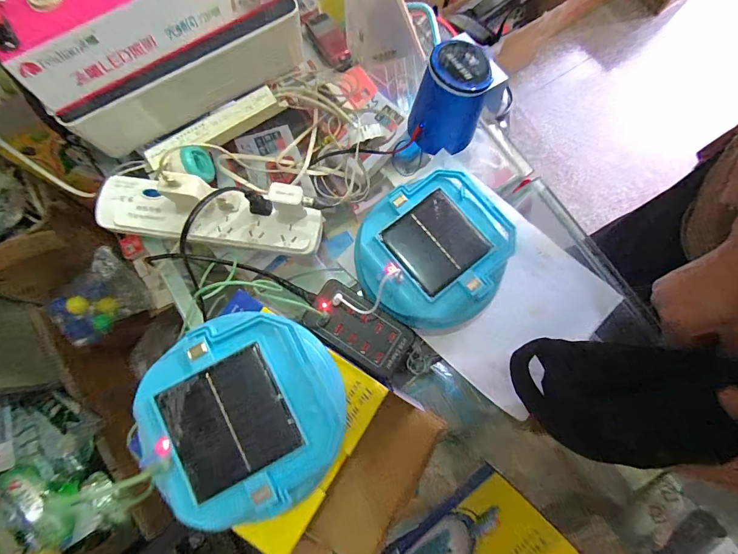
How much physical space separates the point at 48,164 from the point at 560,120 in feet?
5.18

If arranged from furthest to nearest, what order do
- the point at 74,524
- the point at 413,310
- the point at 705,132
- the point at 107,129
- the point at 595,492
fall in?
the point at 705,132
the point at 74,524
the point at 595,492
the point at 107,129
the point at 413,310

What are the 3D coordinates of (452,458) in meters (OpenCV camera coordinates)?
(0.134, 0.290, 0.606)

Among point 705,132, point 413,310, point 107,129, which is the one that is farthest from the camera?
point 705,132

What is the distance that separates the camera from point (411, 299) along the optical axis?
0.41 metres

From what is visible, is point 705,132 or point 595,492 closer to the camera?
point 595,492

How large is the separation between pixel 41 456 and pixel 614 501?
1151 millimetres

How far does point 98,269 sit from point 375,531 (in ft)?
2.91

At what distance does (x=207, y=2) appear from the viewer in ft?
1.37

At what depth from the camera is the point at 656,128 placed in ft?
4.74

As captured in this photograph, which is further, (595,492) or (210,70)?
(595,492)

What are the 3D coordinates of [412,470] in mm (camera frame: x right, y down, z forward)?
(51, 229, 447)

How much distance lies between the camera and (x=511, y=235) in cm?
42.2

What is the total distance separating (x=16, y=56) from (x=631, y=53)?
194.4 centimetres

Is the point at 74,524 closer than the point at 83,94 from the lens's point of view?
No

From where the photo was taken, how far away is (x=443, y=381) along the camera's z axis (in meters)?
0.62

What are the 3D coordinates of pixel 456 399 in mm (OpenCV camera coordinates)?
(137, 192, 593)

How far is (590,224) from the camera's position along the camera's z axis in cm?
138.8

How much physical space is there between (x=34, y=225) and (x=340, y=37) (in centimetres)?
74.6

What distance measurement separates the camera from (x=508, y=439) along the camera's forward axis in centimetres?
61.7

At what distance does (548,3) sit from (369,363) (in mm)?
1579

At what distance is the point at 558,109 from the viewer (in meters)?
1.46

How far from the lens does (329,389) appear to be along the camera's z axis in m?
0.32
